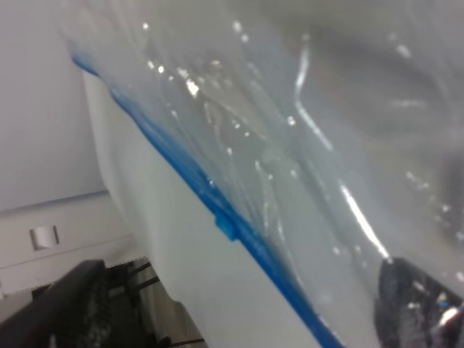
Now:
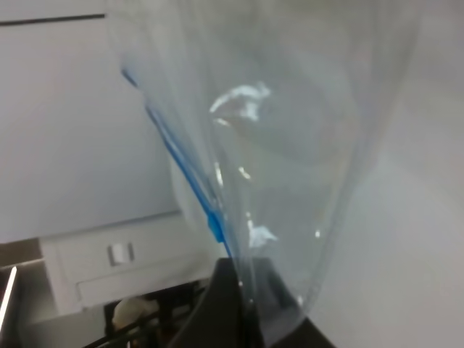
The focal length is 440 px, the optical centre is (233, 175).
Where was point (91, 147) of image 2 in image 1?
[4, 123]
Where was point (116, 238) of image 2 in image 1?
[39, 220]
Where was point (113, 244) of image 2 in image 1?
[36, 227]
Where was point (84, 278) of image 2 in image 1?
[4, 263]
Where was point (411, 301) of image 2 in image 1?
[333, 283]
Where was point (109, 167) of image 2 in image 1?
[25, 145]
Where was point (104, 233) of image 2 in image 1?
[25, 216]
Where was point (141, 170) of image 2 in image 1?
[61, 148]
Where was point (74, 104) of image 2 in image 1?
out of view
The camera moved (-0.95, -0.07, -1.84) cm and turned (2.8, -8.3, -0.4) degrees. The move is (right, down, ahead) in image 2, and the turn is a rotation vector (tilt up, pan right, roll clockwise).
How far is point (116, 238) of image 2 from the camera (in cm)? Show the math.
Match in image 1: (39, 220)
Lens distortion: small
Corrected for the turn = (39, 220) rotated by (-2.8, 8.3, 0.4) degrees = (110, 238)
Parallax in x = 110 − 116 = -6 px, too small to triangulate
Depth by eye ≈ 132.5 cm
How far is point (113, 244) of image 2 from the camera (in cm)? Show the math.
Match in image 1: (36, 227)
Lens distortion: small
Corrected for the turn = (36, 227) rotated by (-2.8, 8.3, 0.4) degrees = (107, 245)
Parallax in x = 107 − 113 = -6 px, too small to triangulate
Depth by eye ≈ 133.3 cm
